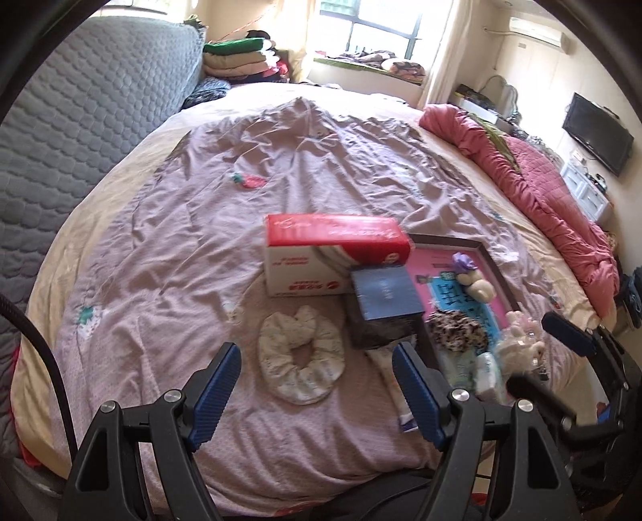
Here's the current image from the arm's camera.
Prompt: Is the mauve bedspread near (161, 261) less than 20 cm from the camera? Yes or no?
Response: no

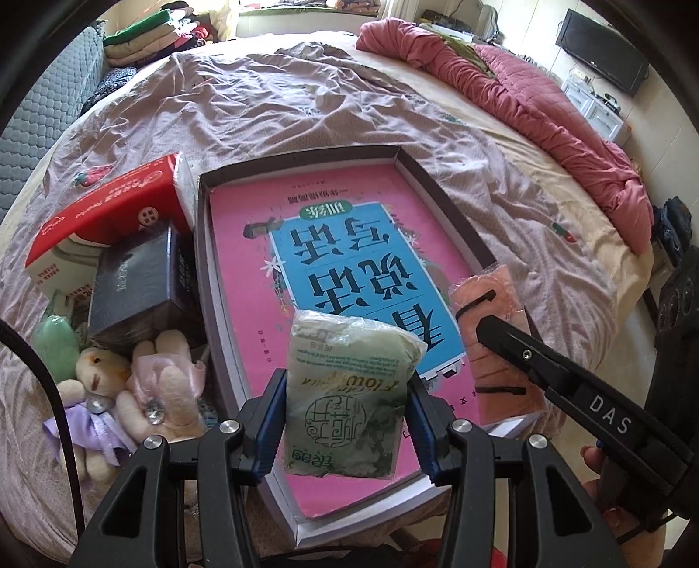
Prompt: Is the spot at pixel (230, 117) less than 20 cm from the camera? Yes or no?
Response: no

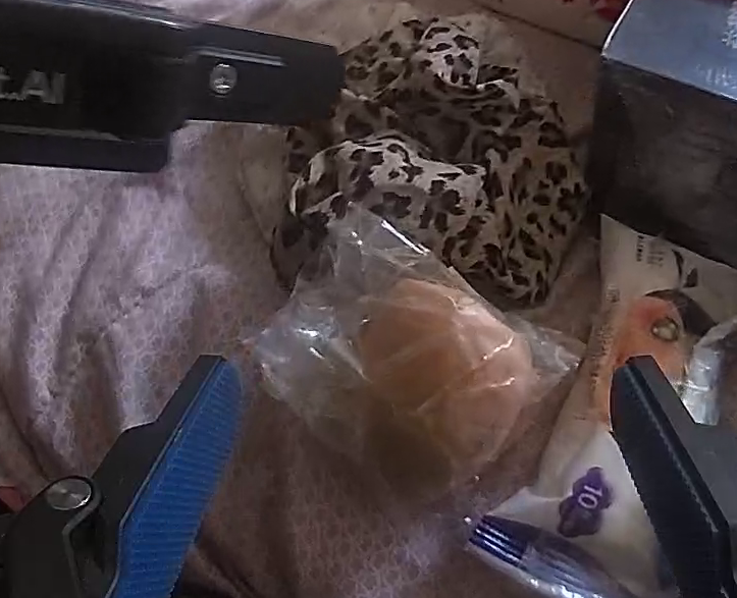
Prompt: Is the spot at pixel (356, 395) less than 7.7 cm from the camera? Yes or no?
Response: no

